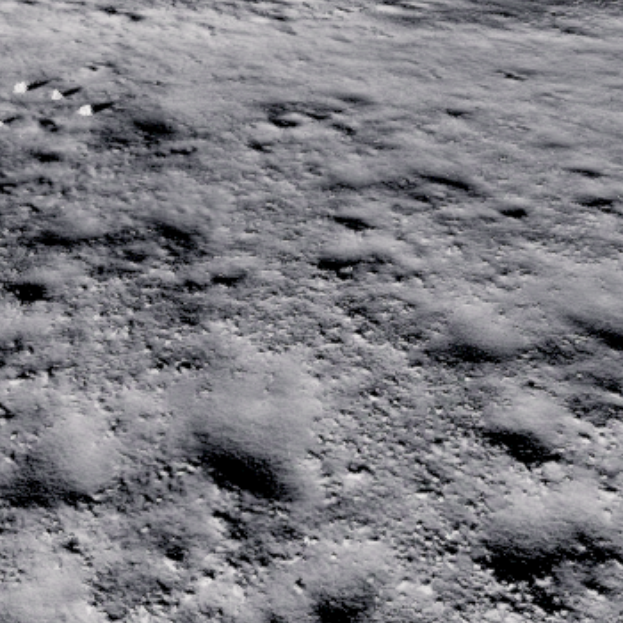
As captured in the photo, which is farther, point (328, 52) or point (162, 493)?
point (328, 52)

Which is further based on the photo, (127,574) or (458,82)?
(458,82)

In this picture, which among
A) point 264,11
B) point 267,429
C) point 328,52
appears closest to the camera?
point 267,429

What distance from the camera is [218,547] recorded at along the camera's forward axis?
15.0 ft

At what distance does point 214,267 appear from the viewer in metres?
7.39

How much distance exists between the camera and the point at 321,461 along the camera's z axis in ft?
16.5

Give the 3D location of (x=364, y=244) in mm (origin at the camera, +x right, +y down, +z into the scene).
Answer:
(732, -915, 7569)

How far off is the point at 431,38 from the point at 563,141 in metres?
7.75

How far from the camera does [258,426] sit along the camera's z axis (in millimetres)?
5395

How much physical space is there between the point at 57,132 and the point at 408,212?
23.6 ft

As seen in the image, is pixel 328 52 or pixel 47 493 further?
pixel 328 52

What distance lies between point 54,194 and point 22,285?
7.88ft

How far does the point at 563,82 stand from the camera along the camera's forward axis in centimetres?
1221

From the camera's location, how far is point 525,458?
4841 millimetres

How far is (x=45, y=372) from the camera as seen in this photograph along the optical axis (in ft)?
20.2

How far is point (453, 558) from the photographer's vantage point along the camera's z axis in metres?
4.28

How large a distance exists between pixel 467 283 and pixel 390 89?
734 centimetres

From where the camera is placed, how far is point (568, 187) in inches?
331

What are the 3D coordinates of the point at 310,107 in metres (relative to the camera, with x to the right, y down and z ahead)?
(0.02, -4.31, 11.74)

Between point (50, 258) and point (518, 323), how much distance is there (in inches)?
233

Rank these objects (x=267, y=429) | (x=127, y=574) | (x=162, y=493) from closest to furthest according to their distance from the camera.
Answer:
(x=127, y=574) → (x=162, y=493) → (x=267, y=429)

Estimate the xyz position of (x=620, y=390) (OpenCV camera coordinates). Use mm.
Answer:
(3008, 765, 5287)

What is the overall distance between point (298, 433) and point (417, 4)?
736 inches
